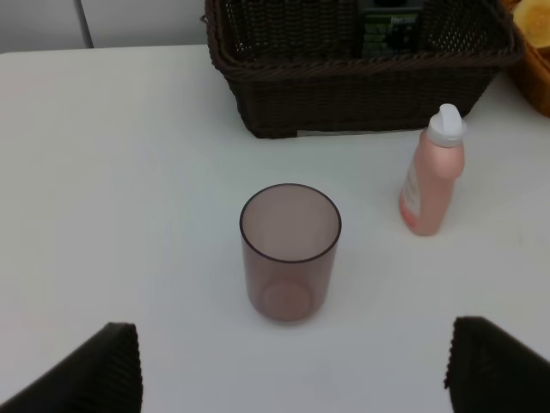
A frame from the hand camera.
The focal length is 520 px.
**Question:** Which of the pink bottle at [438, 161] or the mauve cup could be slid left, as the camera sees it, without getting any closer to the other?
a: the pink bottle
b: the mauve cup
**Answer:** b

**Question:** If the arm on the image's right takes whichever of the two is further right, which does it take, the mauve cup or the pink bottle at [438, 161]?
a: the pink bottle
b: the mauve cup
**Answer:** a

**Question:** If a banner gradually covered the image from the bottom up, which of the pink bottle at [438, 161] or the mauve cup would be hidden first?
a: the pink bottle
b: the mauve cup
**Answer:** b

